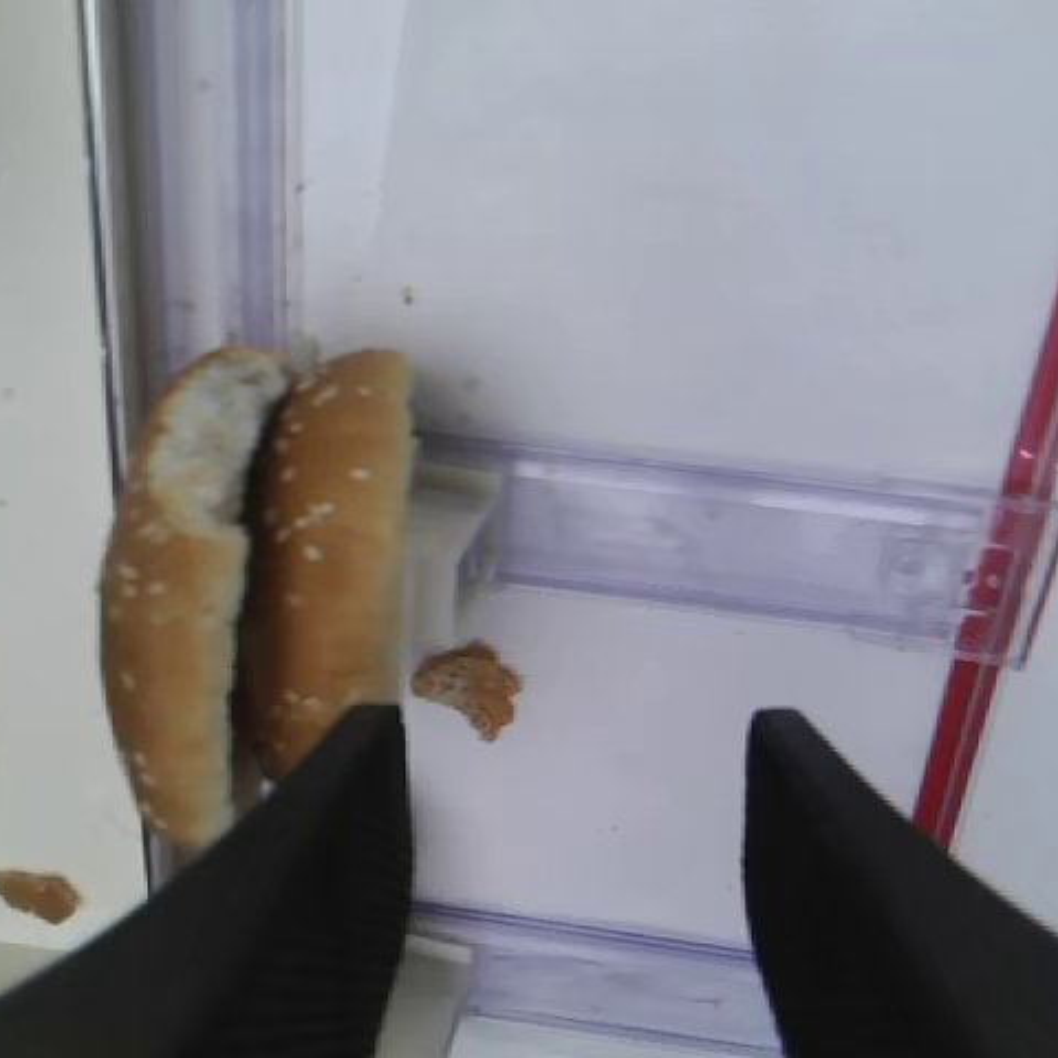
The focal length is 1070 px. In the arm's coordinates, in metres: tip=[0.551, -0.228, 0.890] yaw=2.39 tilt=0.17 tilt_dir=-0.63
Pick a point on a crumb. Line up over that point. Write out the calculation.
Crumb: pixel (468, 677)
Where the gripper would land: (671, 437)
Offset right in the image ≈ -0.045 m
Offset up in the image ≈ -0.063 m
Image right, in the arm's axes = (cos(yaw), sin(yaw)) = (cos(2.39), sin(2.39)) = (-0.731, 0.683)
Image up, in the arm's axes = (-sin(yaw), cos(yaw)) = (-0.683, -0.731)
Move = offset right × image right + offset up × image up = -0.045 × (-0.731, 0.683) + (-0.063) × (-0.683, -0.731) = (0.076, 0.015) m
New position = tip + move = (0.551, -0.228) + (0.076, 0.015) = (0.627, -0.213) m
Length of the move = √(0.076² + 0.015²) = 0.077 m
Lined up before the move (within 0.02 m)? 0.077 ≥ 0.02, so no
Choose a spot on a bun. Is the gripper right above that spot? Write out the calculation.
Bun: pixel (179, 549)
Where the gripper would land: (671, 437)
Offset right in the image ≈ -0.060 m
Offset up in the image ≈ 0.011 m, ignoring height (the point only appears below the landing spot because of the viewpoint)
Image right, in the arm's axes = (cos(yaw), sin(yaw)) = (cos(2.39), sin(2.39)) = (-0.731, 0.683)
Image up, in the arm's axes = (-sin(yaw), cos(yaw)) = (-0.683, -0.731)
Move = offset right × image right + offset up × image up = -0.060 × (-0.731, 0.683) + 0.011 × (-0.683, -0.731) = (0.036, -0.049) m
New position = tip + move = (0.551, -0.228) + (0.036, -0.049) = (0.587, -0.277) m
Length of the move = √(0.036² + (-0.049)²) = 0.061 m
Lined up (within 0.02 m)? 0.061 ≥ 0.02, so no
